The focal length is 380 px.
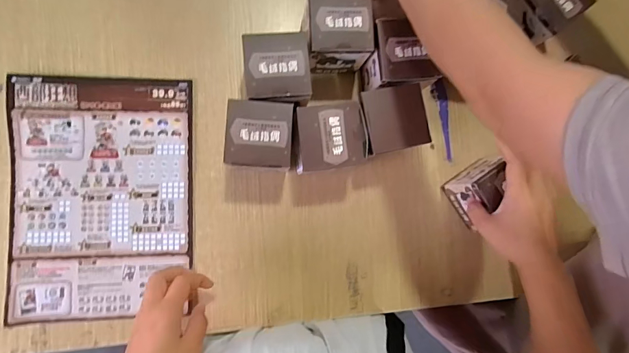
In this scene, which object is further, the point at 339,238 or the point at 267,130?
the point at 339,238

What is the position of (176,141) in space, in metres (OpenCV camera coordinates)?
(-0.174, -0.044, 0.483)

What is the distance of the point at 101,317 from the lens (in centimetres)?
46.9

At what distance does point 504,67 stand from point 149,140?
0.403m

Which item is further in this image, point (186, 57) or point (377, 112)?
point (186, 57)

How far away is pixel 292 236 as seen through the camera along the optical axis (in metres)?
0.501

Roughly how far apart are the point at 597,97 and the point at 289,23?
381 millimetres

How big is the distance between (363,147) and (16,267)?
16.94 inches

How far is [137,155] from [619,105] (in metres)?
0.475

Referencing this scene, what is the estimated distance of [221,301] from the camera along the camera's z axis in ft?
1.583

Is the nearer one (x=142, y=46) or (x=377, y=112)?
(x=377, y=112)

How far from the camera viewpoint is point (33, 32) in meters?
0.468

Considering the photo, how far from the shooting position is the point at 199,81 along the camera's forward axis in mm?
490

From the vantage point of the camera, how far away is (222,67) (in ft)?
1.625

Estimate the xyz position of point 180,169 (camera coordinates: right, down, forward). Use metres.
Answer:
(-0.169, -0.009, 0.484)

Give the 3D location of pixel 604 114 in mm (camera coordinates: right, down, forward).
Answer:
(171, -37, 224)

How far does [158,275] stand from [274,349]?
0.465ft

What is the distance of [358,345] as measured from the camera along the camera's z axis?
40.6 centimetres

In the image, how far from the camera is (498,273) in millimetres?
525

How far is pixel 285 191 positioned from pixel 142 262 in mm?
196

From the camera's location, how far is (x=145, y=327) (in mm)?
355
